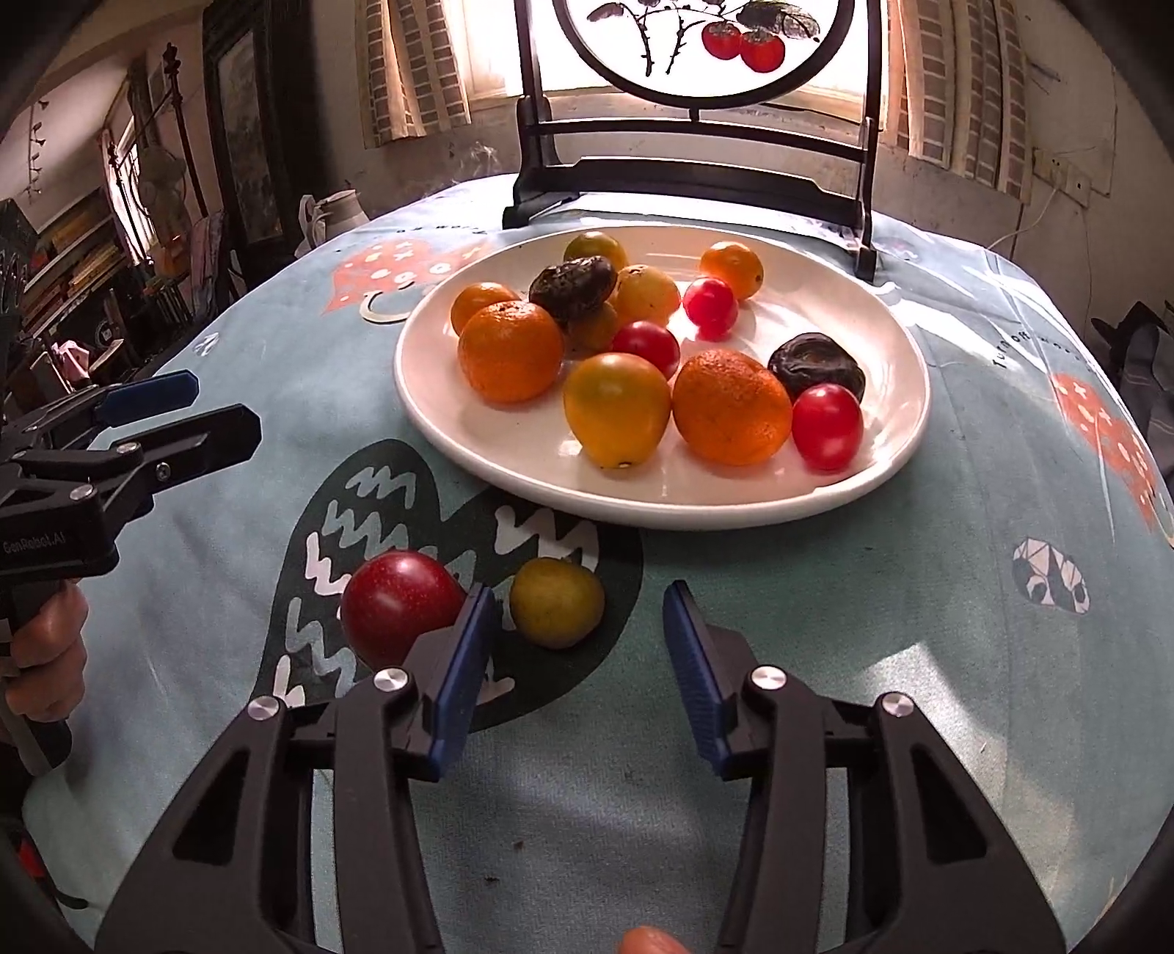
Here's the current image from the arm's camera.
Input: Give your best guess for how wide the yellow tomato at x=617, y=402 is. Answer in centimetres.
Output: about 3.7cm
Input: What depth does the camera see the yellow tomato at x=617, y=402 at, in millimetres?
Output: about 146mm
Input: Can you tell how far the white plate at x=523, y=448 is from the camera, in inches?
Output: about 6.9in
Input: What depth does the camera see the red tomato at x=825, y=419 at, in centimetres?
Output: about 13.9cm
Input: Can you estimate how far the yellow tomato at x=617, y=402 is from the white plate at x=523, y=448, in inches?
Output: about 1.8in
